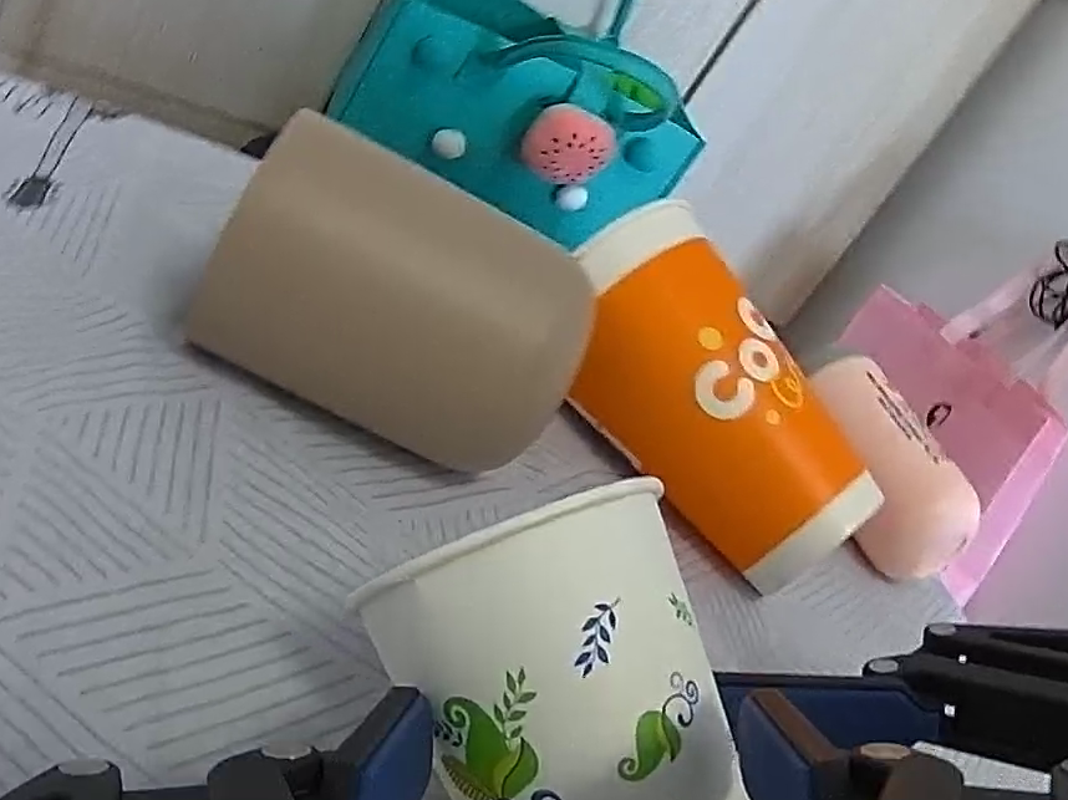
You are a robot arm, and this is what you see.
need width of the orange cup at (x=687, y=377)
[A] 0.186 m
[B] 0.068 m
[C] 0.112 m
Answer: [B]
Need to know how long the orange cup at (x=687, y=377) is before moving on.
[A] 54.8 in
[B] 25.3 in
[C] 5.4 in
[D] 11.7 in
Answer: [C]
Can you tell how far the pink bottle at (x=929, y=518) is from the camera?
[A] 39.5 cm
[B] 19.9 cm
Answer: [A]
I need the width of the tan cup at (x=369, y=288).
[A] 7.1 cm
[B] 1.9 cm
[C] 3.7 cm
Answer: [A]
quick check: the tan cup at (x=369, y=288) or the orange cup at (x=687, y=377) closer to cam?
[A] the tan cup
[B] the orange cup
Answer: [A]
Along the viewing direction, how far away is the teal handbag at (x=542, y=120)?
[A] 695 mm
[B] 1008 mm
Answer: [A]
